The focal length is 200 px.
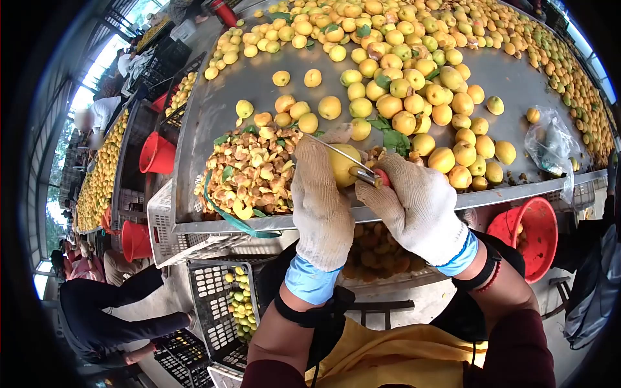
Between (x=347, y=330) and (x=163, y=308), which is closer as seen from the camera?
(x=347, y=330)

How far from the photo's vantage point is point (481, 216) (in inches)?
26.25

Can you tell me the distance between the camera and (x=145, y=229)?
3.149 feet

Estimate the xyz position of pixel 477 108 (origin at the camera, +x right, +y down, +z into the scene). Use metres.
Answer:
(0.384, -0.229, 0.365)

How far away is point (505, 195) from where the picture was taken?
0.269 meters

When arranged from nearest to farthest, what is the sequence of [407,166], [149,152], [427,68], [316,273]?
[407,166]
[316,273]
[427,68]
[149,152]

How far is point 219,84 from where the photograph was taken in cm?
55.9

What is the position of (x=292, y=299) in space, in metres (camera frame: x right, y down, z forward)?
(-0.043, 0.124, 0.219)

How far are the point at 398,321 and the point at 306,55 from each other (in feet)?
3.464

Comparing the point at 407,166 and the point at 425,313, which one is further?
the point at 425,313

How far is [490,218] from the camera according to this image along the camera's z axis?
65.6cm

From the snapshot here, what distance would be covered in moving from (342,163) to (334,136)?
43mm

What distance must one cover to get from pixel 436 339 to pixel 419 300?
18.79 inches

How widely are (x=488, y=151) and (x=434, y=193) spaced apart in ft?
0.938

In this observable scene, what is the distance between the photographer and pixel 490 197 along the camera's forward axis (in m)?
0.275

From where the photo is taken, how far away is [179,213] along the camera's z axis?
463 mm

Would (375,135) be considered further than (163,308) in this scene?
No

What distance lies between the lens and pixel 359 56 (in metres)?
0.406

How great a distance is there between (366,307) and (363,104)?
2.354 feet

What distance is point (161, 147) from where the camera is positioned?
104.8cm

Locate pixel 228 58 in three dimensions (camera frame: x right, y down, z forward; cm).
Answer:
(-37.3, -52.3, 53.8)

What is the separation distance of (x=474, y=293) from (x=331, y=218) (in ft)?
0.721

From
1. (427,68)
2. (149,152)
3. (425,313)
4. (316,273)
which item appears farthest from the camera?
(149,152)
